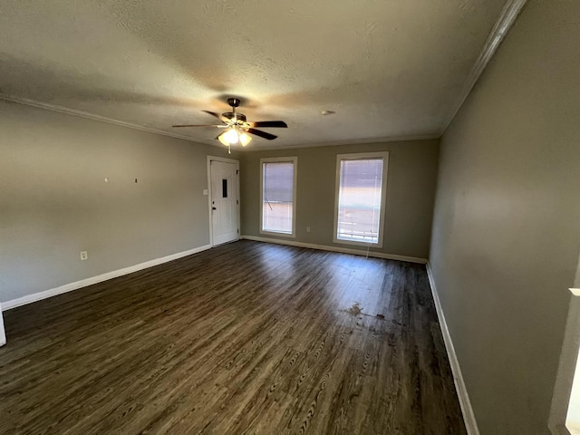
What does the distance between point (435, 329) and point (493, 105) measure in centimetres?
212

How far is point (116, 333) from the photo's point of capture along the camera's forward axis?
2.37 metres

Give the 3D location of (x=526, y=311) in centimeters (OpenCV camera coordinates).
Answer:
(97, 39, 99)

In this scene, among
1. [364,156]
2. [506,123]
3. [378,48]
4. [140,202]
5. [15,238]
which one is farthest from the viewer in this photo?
[364,156]

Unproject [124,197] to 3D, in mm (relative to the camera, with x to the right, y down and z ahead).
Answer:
(-2629, -324, 3805)

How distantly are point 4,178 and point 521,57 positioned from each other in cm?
460

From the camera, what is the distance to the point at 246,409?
62.2 inches

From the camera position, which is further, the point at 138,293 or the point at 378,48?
the point at 138,293

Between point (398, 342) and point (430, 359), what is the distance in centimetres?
28

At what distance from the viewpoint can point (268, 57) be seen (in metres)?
1.81

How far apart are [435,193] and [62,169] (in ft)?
18.5

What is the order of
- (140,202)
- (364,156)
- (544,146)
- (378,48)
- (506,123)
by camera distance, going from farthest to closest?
(364,156) → (140,202) → (378,48) → (506,123) → (544,146)

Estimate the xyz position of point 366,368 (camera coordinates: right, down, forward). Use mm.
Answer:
(625, 1231, 1953)

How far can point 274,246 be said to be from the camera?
576 centimetres

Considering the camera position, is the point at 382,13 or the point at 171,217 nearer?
the point at 382,13

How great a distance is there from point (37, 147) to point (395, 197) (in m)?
5.44

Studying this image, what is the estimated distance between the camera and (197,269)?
4133 millimetres

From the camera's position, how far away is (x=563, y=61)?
856mm

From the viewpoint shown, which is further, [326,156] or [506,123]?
[326,156]

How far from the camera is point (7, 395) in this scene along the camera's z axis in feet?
5.43

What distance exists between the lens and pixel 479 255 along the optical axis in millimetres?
1600

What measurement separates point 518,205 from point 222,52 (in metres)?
2.04

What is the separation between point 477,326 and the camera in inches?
60.6
